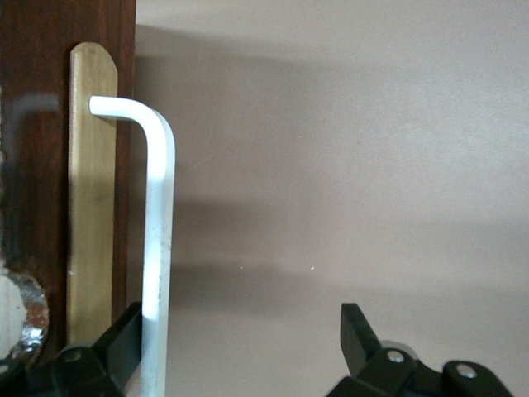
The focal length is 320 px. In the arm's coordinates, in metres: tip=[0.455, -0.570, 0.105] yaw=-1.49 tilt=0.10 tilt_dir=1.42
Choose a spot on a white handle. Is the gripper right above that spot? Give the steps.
White handle: pixel (159, 249)
Spot straight below the gripper: (268, 265)
Error right in the image ≈ -0.029 m
Error up in the image ≈ 0.047 m
Image right, in the arm's axes = (cos(yaw), sin(yaw)) = (cos(-1.49), sin(-1.49)) = (0.081, -0.997)
Image up, in the arm's axes = (-sin(yaw), cos(yaw)) = (0.997, 0.081)
Move = error right × image right + error up × image up = -0.029 × (0.081, -0.997) + 0.047 × (0.997, 0.081) = (0.045, 0.033) m
Goal = tip + move = (0.455, -0.570) + (0.045, 0.033) = (0.500, -0.537) m
Length of the move = √(0.045² + 0.033²) = 0.056 m
Lined up (within 0.02 m)? 0.056 ≥ 0.02, so no
